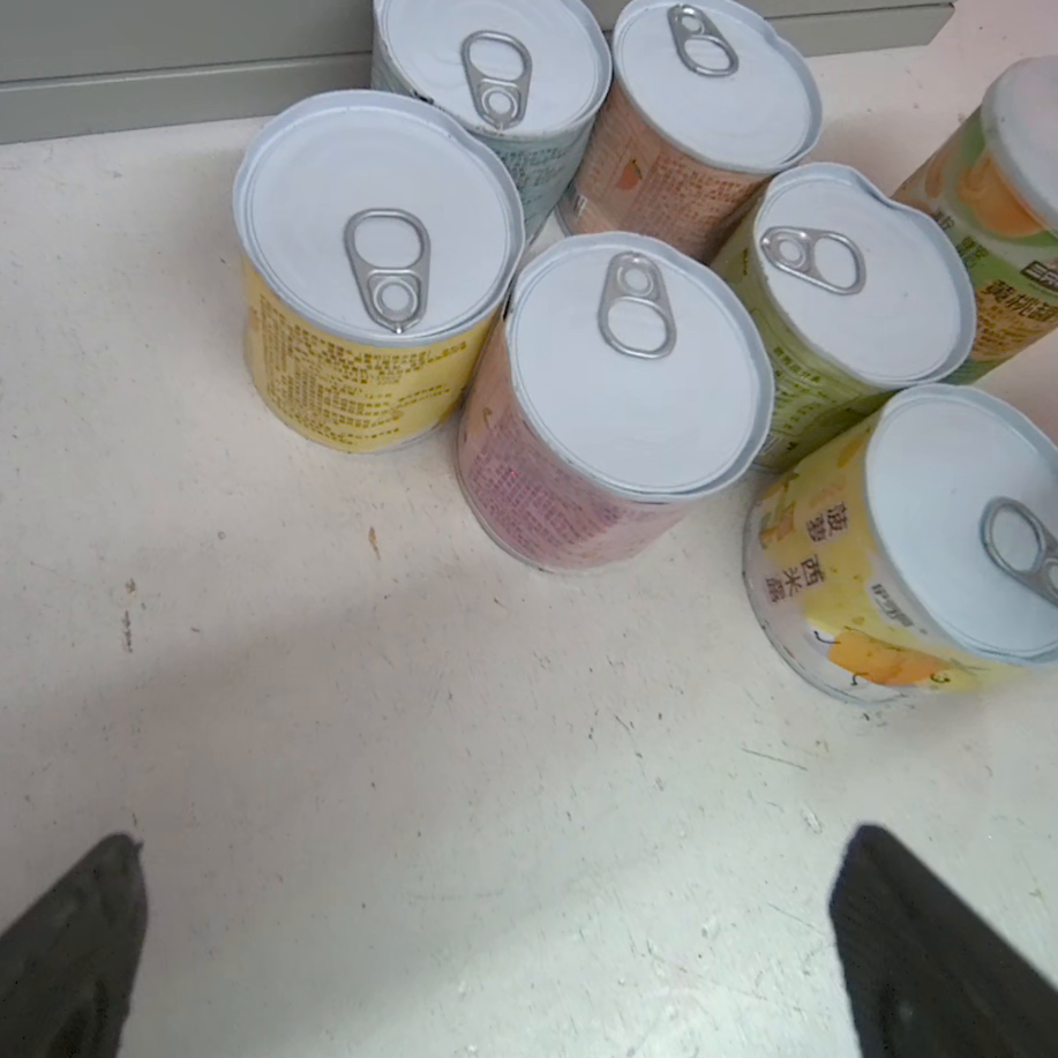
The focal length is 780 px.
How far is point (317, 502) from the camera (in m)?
0.230
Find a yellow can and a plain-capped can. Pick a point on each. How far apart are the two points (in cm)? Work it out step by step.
Yellow can: at (928, 547), depth ≈ 20.1 cm
Plain-capped can: at (842, 272), depth ≈ 23.4 cm
Gap in the image plane ≈ 7.3 cm
Depth gap = 23.4 − 20.1 = 3.3 cm
Total distance = √(gap in the image plane² + depth gap²) = √(7.3² + 3.3²) = 8.0 cm
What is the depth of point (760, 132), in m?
0.250
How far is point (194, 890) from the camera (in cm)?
18.5
